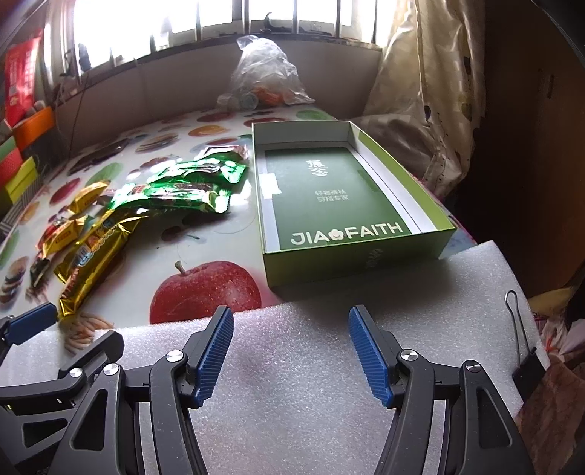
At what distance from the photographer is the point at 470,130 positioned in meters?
0.443

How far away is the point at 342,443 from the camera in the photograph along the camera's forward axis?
0.080 metres

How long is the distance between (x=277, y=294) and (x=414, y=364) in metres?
0.103

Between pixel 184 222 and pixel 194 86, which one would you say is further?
pixel 194 86

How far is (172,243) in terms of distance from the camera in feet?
0.606

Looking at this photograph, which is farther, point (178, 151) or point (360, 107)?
point (360, 107)

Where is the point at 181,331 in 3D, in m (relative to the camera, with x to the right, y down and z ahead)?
(-0.070, 0.059, 0.126)

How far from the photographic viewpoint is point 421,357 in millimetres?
68

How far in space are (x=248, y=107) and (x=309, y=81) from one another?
0.815ft

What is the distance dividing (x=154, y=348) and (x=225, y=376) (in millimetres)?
51

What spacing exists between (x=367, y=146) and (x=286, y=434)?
1.005ft

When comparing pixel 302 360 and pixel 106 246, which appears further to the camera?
pixel 106 246

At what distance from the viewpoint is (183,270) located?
0.165m

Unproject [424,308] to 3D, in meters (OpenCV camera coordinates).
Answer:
(0.091, 0.047, 0.135)

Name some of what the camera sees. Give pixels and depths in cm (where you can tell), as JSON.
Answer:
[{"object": "black binder clip", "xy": [527, 370]}, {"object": "table", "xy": [312, 115], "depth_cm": 45.5}, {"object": "green box", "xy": [350, 204], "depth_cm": 21.9}, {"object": "green foil packs", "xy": [184, 185], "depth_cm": 22.2}, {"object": "printed red apple", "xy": [205, 290], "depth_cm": 15.3}, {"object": "clear plastic bag", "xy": [264, 76]}]

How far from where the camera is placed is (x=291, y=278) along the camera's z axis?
15.3 centimetres

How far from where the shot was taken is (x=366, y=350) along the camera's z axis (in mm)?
85

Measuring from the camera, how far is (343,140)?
332 mm
